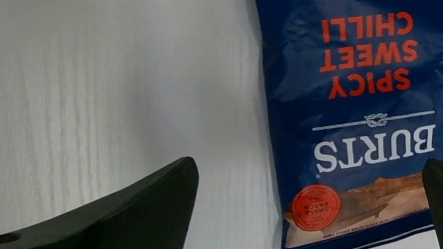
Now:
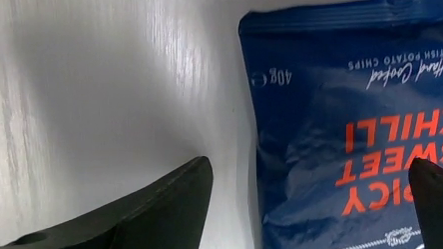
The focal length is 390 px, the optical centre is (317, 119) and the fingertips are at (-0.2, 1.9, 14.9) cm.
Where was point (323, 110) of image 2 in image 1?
[303, 7]
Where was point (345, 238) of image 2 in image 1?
[332, 117]
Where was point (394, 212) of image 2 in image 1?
[370, 99]
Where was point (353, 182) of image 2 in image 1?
[334, 71]
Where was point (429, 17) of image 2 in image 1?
out of view
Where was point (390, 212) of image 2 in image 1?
[367, 99]
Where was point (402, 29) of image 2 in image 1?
out of view
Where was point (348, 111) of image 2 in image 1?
[322, 10]
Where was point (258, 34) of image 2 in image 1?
out of view
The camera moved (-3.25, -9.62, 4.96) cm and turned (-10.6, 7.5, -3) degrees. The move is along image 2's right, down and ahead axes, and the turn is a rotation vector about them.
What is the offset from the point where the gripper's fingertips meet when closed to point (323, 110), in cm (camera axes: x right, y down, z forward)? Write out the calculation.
In image 1: (303, 7)
Lens distortion: small
With the camera's turn undone = (303, 7) rotated by (10.6, -7.5, 3) degrees = (257, -81)
Disparity in y = -81 − 110 = -191 px
Pixels from centre = -81 − 119 = -200 px
Depth = (focal length × move down − pixels from centre × move ahead) ÷ disparity = (390 × (-9.62) − (-200) × 4.96) ÷ (-191) = (-3751.8 − (-992)) ÷ (-191) = -2759.8 ÷ (-191) = 14.4 cm
Right of the camera = (x − centre x) × depth ÷ focal length = (323 − 317) × 14.4 ÷ 390 = 0.2 cm
Down from the camera = (y − centre y) × depth ÷ focal length = (110 − 119) × 14.4 ÷ 390 = -0.3 cm
Offset = (right, down, depth) − fingertips = (0.2, -0.3, 14.4) − (-0.2, 1.9, 14.9) = (0.4, -2.2, -0.5) cm
If I closed now, would that point be between the fingertips? maybe
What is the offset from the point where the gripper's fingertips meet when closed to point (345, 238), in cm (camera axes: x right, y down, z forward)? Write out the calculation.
In image 1: (332, 117)
Lens distortion: small
With the camera's turn undone = (332, 117) rotated by (10.6, -7.5, 3) degrees = (283, 43)
Disparity in y = 43 − 238 = -195 px
Pixels from centre = 43 − 119 = -76 px
Depth = (focal length × move down − pixels from centre × move ahead) ÷ disparity = (390 × (-9.62) − (-76) × 4.96) ÷ (-195) = (-3751.8 − (-376.96)) ÷ (-195) = -3374.84 ÷ (-195) = 17.3 cm
Right of the camera = (x − centre x) × depth ÷ focal length = (345 − 317) × 17.3 ÷ 390 = 1.2 cm
Down from the camera = (y − centre y) × depth ÷ focal length = (238 − 119) × 17.3 ÷ 390 = 5.3 cm
Offset = (right, down, depth) − fingertips = (1.2, 5.3, 17.3) − (-0.2, 1.9, 14.9) = (1.4, 3.4, 2.4) cm
If I closed now, would that point be between the fingertips? no
